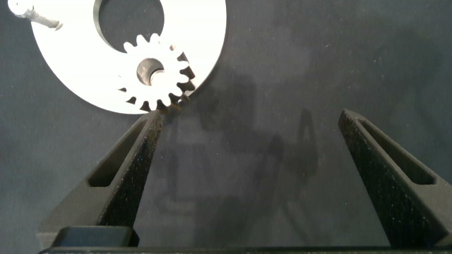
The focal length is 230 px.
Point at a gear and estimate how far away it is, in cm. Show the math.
Position in the image: (157, 75)
Edge pixels: (123, 74), (191, 70)
Span in the image = sqrt((191 - 123)**2 + (74 - 70)**2) = 68 px
Actual span ~ 4.0 cm
Depth = focal length * actual span / span in the image = 230 * 4.0 / 68 = 13.5 cm
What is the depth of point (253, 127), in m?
0.182
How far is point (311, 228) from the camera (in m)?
0.195
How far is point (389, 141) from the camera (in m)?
0.096
